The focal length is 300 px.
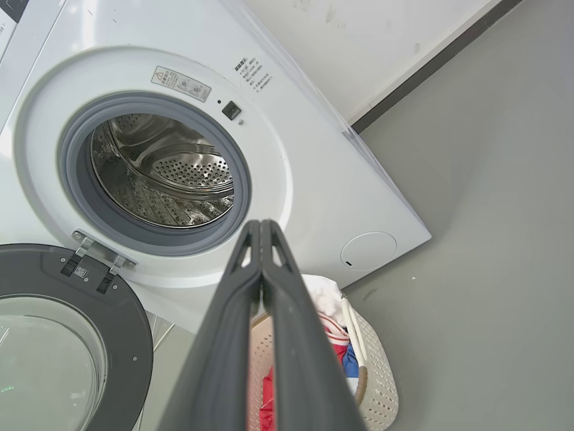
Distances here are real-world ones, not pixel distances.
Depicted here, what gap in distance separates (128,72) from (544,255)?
2.272 feet

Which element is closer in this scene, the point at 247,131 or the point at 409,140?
the point at 247,131

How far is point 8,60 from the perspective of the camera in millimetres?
355

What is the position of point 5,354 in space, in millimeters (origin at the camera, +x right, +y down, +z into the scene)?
(-463, 230, 431)

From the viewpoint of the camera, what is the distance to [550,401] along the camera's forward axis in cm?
39.4

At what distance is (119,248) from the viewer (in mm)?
594

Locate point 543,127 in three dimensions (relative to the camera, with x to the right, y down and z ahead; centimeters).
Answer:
(51.1, -17.6, 61.9)

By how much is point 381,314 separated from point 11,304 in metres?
0.691

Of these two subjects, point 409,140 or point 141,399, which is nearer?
point 141,399

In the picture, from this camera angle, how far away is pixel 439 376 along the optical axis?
1.629ft

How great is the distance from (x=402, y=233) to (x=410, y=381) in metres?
0.260

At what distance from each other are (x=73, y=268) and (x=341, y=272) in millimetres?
543

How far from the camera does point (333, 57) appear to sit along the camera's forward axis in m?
0.934

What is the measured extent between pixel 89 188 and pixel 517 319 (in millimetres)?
761

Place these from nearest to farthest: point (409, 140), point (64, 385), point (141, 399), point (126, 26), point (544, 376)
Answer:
point (126, 26) < point (544, 376) < point (64, 385) < point (141, 399) < point (409, 140)

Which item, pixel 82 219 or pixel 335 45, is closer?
pixel 82 219

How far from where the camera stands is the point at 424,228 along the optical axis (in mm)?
603

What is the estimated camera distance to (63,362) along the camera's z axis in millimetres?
488

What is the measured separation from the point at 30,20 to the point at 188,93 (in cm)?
21.4

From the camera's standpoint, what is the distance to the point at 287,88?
0.410 metres

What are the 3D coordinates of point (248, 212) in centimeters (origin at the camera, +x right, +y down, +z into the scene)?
(-7.4, -0.7, 55.7)

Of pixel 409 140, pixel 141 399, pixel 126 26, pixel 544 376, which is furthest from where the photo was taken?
pixel 409 140

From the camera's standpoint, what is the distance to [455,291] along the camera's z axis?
0.560m
